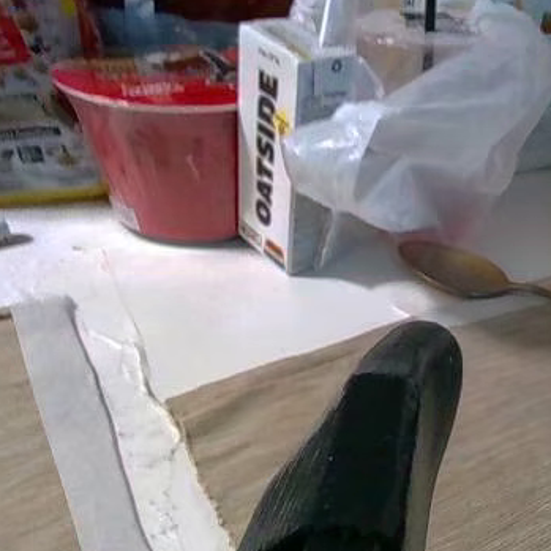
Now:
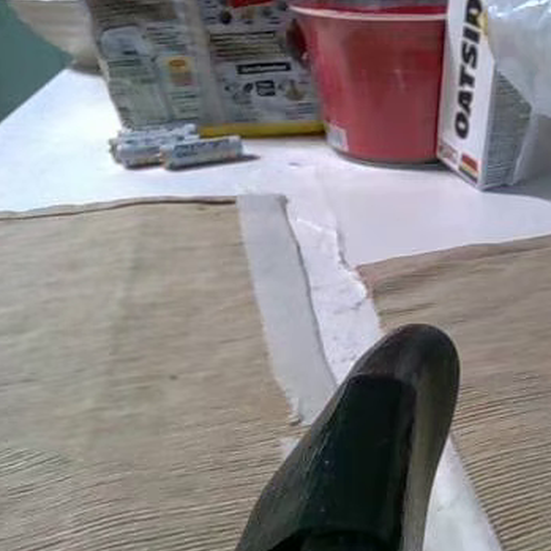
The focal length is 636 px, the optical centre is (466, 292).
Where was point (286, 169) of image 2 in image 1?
[68, 256]
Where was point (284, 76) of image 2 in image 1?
[53, 141]
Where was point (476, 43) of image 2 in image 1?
[271, 140]
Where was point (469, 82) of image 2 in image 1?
[268, 175]
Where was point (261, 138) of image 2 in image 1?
[30, 206]
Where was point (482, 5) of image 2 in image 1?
[274, 108]
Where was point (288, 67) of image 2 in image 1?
[56, 131]
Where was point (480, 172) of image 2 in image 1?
[287, 260]
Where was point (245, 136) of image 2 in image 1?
[9, 206]
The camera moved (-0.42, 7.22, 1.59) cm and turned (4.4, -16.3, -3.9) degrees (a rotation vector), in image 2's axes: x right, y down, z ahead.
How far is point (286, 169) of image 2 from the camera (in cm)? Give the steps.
Same point in image 1: (68, 256)
Lens distortion: small
Without the rotation = (68, 256) rotated by (-4.4, 16.3, 3.9) degrees = (289, 289)
Disparity in y = 289 − 169 = 120 px
Pixels from centre = 289 − 292 = -3 px
Depth = (focal length × move down − pixels from centre × move ahead) / disparity = (636 × 7.22 − (-3) × 1.59) / 120 = (4591.92 − (-4.77)) / 120 = 4596.69 / 120 = 38.3 cm
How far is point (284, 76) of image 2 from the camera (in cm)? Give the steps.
Same point in image 1: (53, 141)
Lens distortion: small
Without the rotation = (53, 141) rotated by (-4.4, 16.3, 3.9) degrees = (287, 189)
Disparity in y = 189 − 76 = 113 px
Pixels from centre = 189 − 292 = -103 px
Depth = (focal length × move down − pixels from centre × move ahead) / disparity = (636 × 7.22 − (-103) × 1.59) / 113 = (4591.92 − (-163.77)) / 113 = 4755.69 / 113 = 42.1 cm
